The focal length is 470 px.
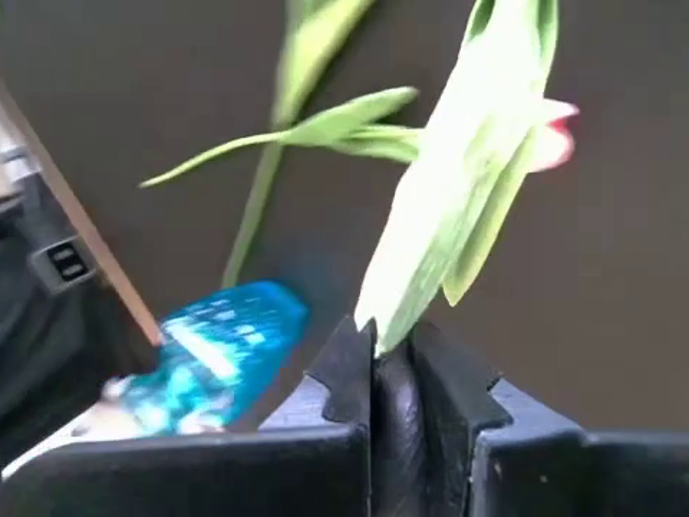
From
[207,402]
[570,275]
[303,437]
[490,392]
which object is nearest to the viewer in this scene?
[303,437]

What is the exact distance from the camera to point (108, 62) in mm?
372

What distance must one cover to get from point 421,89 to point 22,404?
2.883ft

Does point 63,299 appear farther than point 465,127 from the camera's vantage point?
Yes

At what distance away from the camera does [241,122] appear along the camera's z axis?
0.318m

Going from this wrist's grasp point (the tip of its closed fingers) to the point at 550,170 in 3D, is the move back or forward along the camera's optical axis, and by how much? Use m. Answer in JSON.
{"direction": "forward", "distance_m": 0.112}

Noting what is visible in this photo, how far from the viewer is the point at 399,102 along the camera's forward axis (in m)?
0.222

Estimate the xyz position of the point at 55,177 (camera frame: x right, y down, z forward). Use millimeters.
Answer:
(-306, -86, 498)

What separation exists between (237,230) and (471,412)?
0.326 m

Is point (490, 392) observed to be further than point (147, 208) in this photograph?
No

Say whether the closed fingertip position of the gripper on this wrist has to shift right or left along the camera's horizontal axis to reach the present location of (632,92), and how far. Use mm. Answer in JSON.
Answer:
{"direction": "right", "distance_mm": 106}

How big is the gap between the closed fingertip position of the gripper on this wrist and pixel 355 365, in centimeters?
3.2

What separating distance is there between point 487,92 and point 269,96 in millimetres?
236

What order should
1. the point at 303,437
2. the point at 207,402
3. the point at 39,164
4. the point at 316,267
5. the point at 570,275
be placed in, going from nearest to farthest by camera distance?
the point at 303,437 < the point at 570,275 < the point at 207,402 < the point at 316,267 < the point at 39,164

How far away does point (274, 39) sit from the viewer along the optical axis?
276 millimetres

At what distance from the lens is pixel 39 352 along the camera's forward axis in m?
0.824

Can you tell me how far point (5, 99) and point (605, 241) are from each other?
574mm

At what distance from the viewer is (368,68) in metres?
0.251

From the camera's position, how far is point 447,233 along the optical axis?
0.285ft

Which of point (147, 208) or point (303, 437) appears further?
point (147, 208)

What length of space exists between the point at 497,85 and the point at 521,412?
0.185ft

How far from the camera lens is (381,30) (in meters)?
0.238

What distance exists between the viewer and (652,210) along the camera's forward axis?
0.669 ft

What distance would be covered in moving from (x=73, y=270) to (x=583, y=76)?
1.601 feet

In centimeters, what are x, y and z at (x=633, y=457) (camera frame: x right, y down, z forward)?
(2.2, 1.5, 3.5)

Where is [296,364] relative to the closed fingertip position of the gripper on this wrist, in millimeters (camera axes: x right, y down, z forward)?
(-54, 71, 291)

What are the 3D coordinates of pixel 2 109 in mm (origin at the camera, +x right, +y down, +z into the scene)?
(-368, -160, 506)
